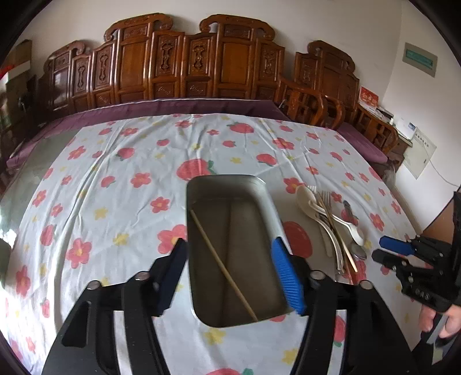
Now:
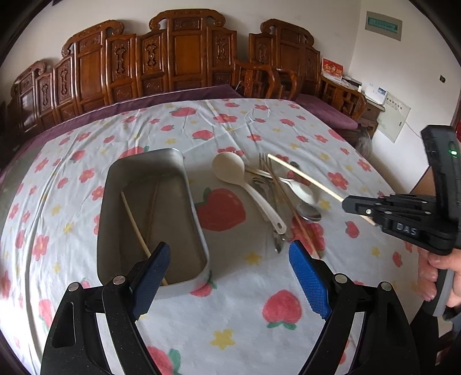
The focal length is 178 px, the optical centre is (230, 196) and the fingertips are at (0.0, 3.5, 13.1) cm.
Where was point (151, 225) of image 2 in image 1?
[228, 251]
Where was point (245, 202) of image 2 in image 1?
[313, 237]
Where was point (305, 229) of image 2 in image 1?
[355, 266]
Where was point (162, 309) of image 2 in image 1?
[242, 334]
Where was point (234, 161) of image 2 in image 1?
[310, 197]
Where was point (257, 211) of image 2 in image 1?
[324, 247]
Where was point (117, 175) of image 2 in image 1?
[191, 192]
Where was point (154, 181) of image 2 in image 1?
[226, 203]
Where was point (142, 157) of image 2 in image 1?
[220, 179]
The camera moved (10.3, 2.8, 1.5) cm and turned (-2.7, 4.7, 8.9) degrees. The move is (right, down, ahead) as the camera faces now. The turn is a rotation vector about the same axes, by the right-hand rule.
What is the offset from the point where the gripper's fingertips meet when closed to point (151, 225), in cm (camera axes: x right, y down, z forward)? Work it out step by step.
In image 1: (228, 251)
Lens distortion: too large to triangulate
Depth ~ 23.4 cm
Right of the camera ~ -11.3 cm
Down from the camera ~ 4.2 cm
From the fingertips = (right, down, depth) - fingertips = (-11.3, 4.2, 23.4) - (0.0, 3.5, 13.1) = (-11.3, 0.7, 10.3) cm
Would closing now pinch that exact spot? no
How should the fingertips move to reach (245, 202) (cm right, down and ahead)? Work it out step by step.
In image 1: (313, 237)
Lens distortion: too large to triangulate
Depth ~ 27.7 cm
Right of the camera ~ 2.5 cm
Down from the camera ~ 0.9 cm
From the fingertips = (right, down, depth) - fingertips = (2.5, 0.9, 27.7) - (0.0, 3.5, 13.1) = (2.5, -2.6, 14.6) cm
Would closing now pinch that exact spot? no
